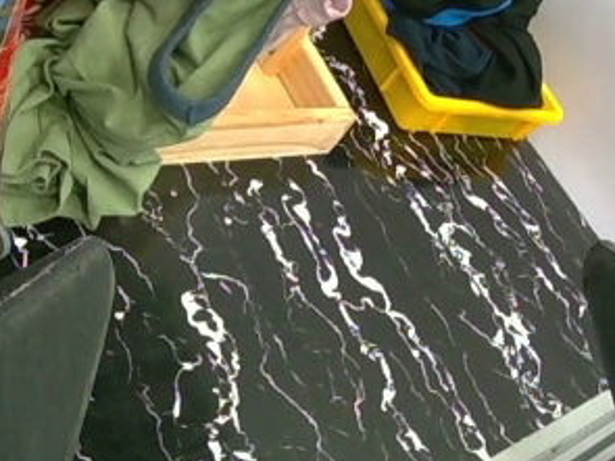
Q1. From where this photo was taken, how far away is the surface at (453, 382)?
[a] 27.5 inches
[b] 15.1 inches
[c] 91.8 inches
[d] 50.3 inches
A1. a

Q2. The surface at (130, 34) vs the surface at (155, 265): is the first one nearer the camera?
[a] No
[b] Yes
A2. b

Q3. I'm trying to tell which is farther from the camera, the surface at (599, 90) or the surface at (263, 211).
[a] the surface at (263, 211)
[b] the surface at (599, 90)
A3. b

Q4. What is the distance between the camera and the surface at (228, 424)?
[a] 22.3 inches
[b] 8.9 inches
[c] 35.3 inches
[d] 14.1 inches
A4. a

Q5. Estimate how far from the lens the surface at (59, 459) is.
[a] 3.1 inches
[b] 8.3 inches
[c] 5.0 inches
[d] 13.5 inches
A5. c

